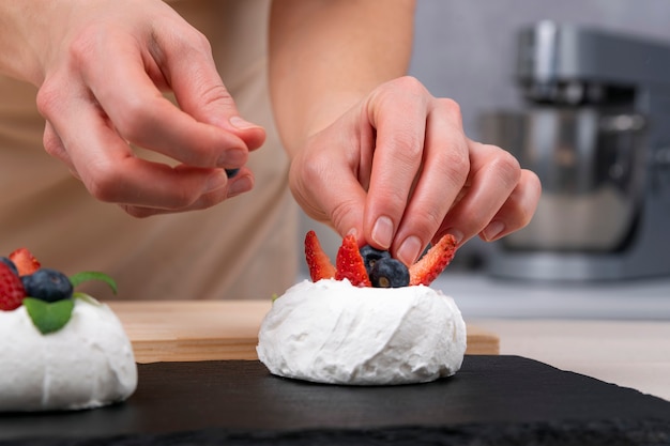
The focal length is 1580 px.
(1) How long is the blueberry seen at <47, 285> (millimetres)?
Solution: 17
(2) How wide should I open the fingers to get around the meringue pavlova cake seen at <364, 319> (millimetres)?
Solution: 77
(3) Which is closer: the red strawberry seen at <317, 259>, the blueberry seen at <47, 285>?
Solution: blueberry
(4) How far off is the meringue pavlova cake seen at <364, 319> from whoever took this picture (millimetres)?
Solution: 597
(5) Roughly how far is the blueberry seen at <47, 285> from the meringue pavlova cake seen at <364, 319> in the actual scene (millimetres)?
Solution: 125
